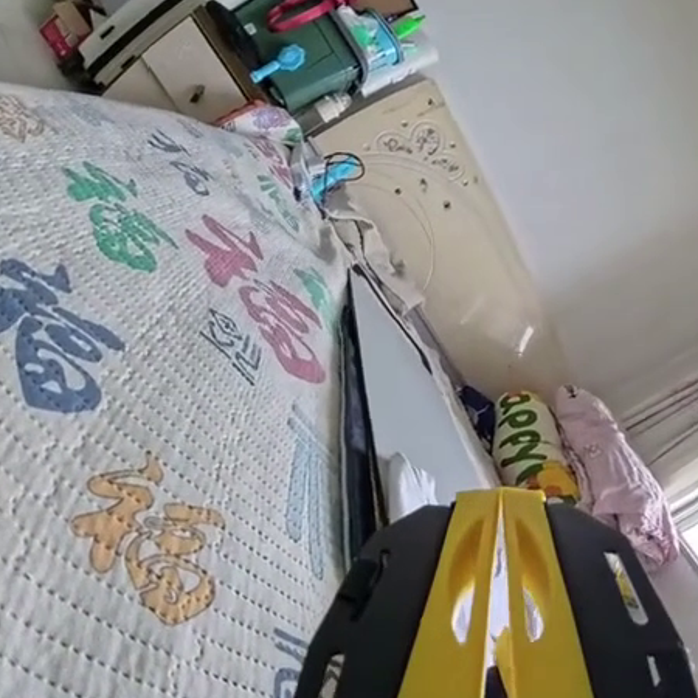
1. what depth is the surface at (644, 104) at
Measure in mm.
Looks like 2818 millimetres.
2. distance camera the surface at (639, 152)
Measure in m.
2.980 metres from the camera.
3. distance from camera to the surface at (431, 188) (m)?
That's 3.142 metres.
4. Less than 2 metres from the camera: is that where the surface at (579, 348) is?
no
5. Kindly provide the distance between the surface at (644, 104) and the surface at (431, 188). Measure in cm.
Around 187.5 centimetres, point to point.
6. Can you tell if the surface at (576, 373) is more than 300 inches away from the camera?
no
